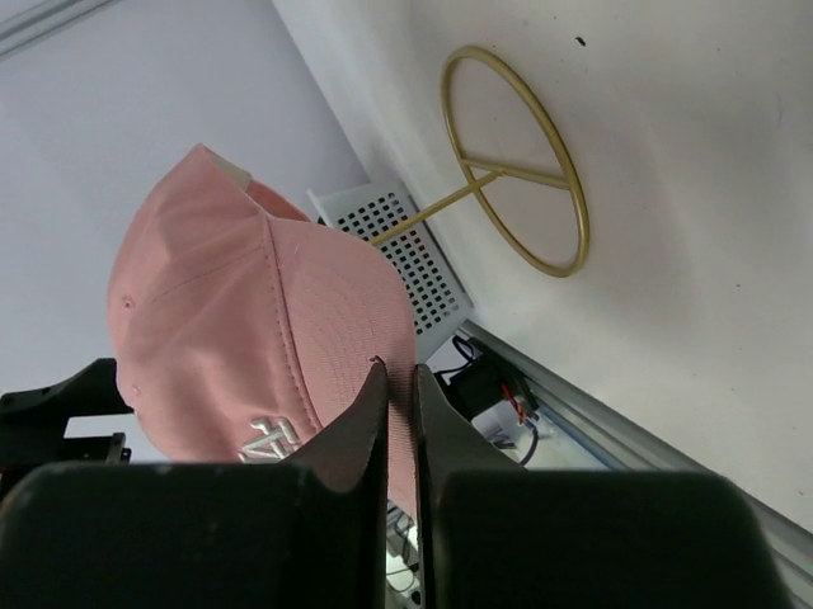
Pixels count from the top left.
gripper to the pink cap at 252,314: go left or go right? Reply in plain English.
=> Aligning the TCP with the pink cap at 252,314 requires a shift to the left.
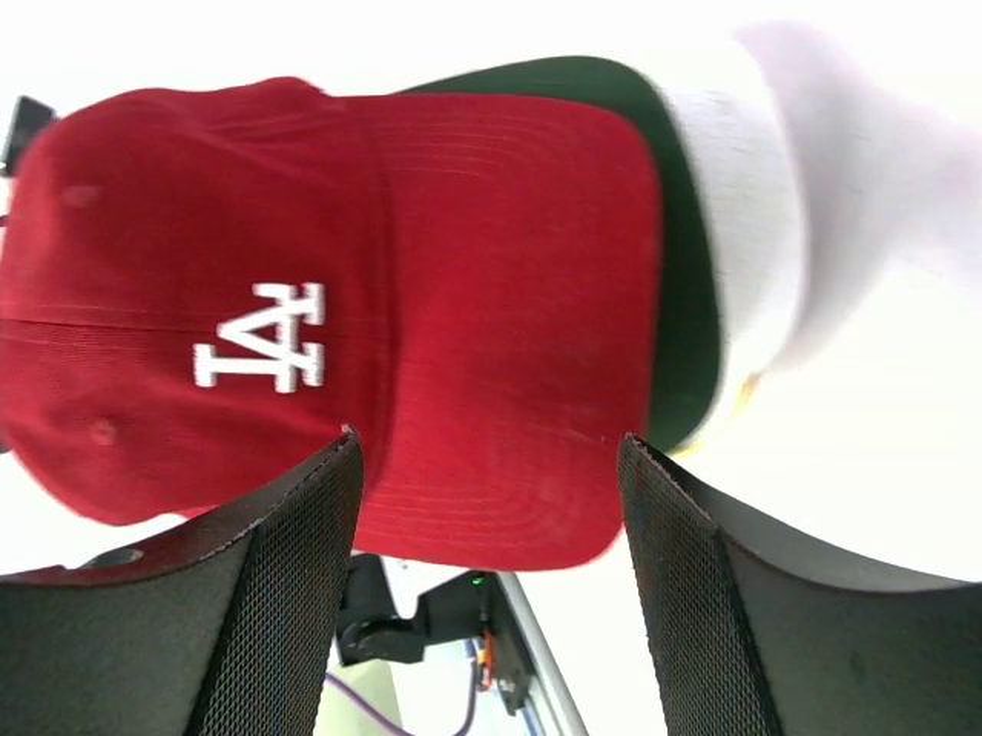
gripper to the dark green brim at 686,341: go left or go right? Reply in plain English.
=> Aligning the TCP with the dark green brim at 686,341 requires a shift to the right.
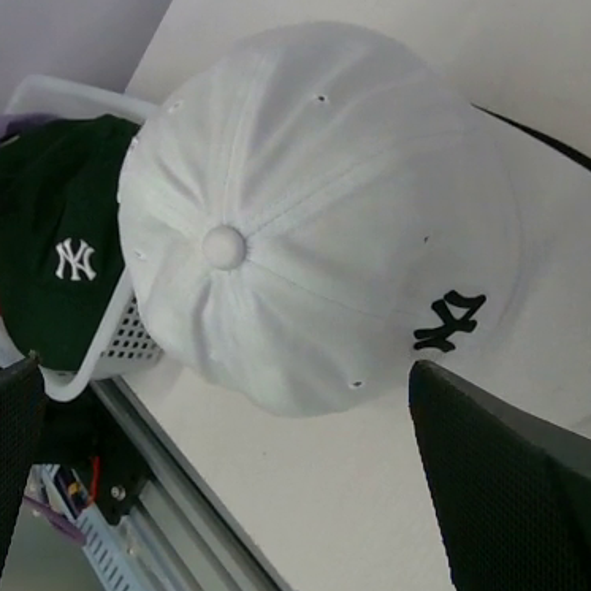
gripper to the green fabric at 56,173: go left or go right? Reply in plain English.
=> Aligning the TCP with the green fabric at 56,173 requires a shift to the left.
